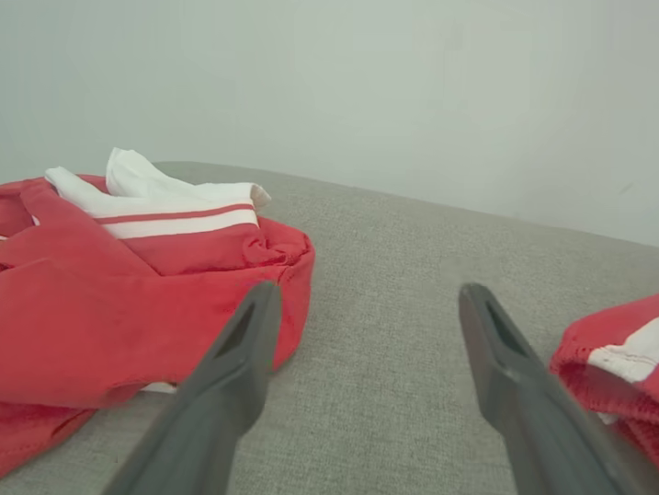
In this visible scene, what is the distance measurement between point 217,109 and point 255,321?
56.9 centimetres

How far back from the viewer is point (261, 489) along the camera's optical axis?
0.558ft

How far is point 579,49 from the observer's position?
1.626 feet

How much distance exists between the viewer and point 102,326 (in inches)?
7.03

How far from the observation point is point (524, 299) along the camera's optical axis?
28.3cm

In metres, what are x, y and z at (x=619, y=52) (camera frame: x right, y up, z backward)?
(0.326, 0.219, -0.488)

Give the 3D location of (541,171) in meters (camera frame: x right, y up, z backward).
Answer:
(0.273, 0.098, -0.563)

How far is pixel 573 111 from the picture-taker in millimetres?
524

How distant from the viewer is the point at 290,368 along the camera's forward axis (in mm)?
219

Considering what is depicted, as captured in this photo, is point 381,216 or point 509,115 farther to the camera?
point 509,115

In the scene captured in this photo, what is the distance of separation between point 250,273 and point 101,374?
81 millimetres

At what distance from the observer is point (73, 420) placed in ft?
0.592

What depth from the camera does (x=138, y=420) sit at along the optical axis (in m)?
0.191

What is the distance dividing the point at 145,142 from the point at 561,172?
0.566 m

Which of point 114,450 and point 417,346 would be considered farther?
point 417,346

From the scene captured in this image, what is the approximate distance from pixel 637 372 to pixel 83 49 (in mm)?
698
